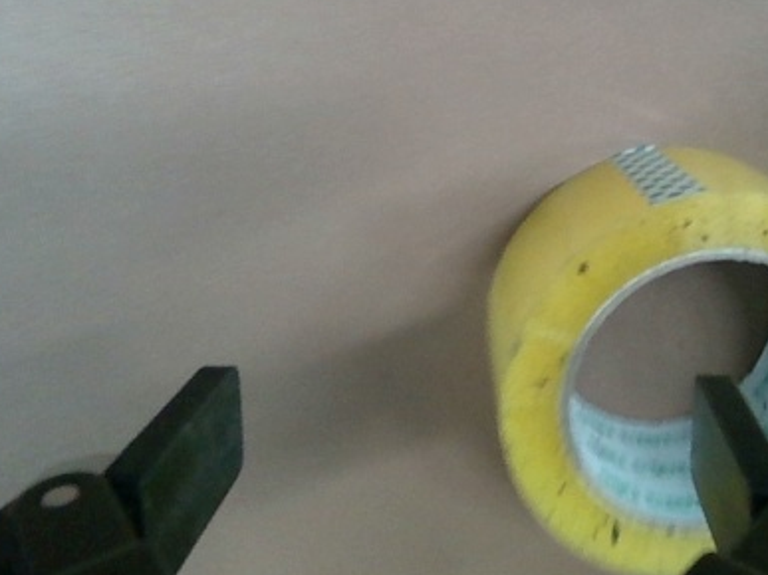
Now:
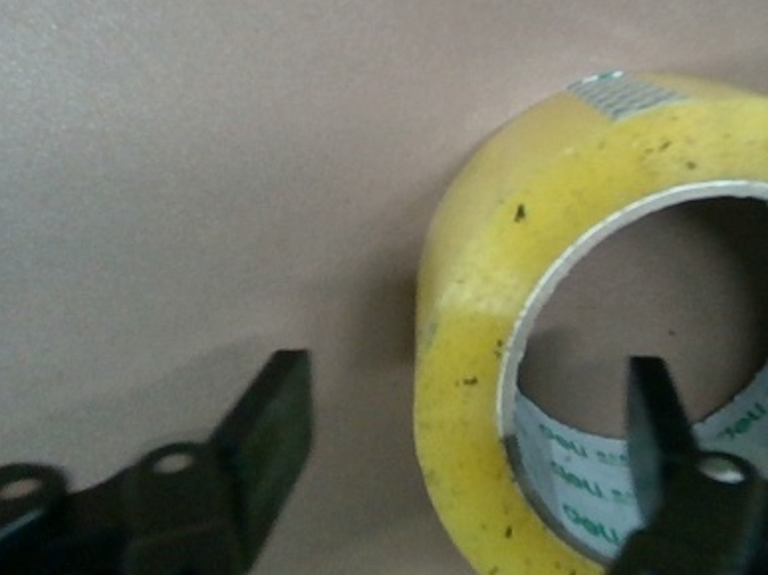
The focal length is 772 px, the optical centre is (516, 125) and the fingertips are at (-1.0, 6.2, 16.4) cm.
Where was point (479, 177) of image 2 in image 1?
[545, 230]
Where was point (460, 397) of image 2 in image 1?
[532, 395]
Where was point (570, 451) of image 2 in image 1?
[600, 431]
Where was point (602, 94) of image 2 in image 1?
[639, 172]
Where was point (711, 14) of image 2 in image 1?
[723, 103]
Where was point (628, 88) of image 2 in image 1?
[659, 169]
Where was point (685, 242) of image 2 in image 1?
[697, 283]
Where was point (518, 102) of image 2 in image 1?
[572, 166]
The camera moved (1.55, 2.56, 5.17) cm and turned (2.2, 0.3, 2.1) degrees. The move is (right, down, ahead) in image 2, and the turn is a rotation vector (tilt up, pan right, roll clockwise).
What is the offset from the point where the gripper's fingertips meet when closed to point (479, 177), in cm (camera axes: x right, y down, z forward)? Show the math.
Same point in image 1: (545, 230)
Lens distortion: small
With the camera's turn undone = (545, 230) rotated by (-2.2, -0.3, -2.1) degrees = (546, 259)
Disparity in y = 259 - 177 = 82 px
Pixels from centre = 259 - 125 = 134 px
Depth = (focal length * move down - pixels from centre * move ahead) / disparity = (772 * 2.56 - 134 * 5.17) / 82 = (1976.32 - 692.78) / 82 = 1283.54 / 82 = 15.7 cm
Right of the camera = (x - centre x) * depth / focal length = (479 - 516) * 15.7 / 772 = -0.8 cm
Down from the camera = (y - centre y) * depth / focal length = (177 - 125) * 15.7 / 772 = 1.1 cm
Offset = (right, down, depth) - fingertips = (-0.8, 1.1, 15.7) - (-1.0, 6.2, 16.4) = (0.2, -5.1, -0.7) cm
Is that point where the fingertips would close? no
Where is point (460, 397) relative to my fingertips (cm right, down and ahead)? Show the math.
Same point in image 1: (532, 395)
Lens distortion: small
With the camera's turn undone = (532, 395) rotated by (-2.2, -0.3, -2.1) degrees = (539, 428)
Disparity in x = 539 - 460 = 79 px
Pixels from centre = 539 - 516 = 23 px
Depth = (focal length * move right - pixels from centre * move ahead) / disparity = (772 * 1.55 - 23 * 5.17) / 79 = (1196.6 - 118.91) / 79 = 1077.69 / 79 = 13.6 cm
Right of the camera = (x - centre x) * depth / focal length = (460 - 516) * 13.6 / 772 = -1.0 cm
Down from the camera = (y - centre y) * depth / focal length = (397 - 125) * 13.6 / 772 = 4.8 cm
Offset = (right, down, depth) - fingertips = (-1.0, 4.8, 13.6) - (-1.0, 6.2, 16.4) = (0.0, -1.4, -2.8) cm
Is that point where the fingertips would close? maybe
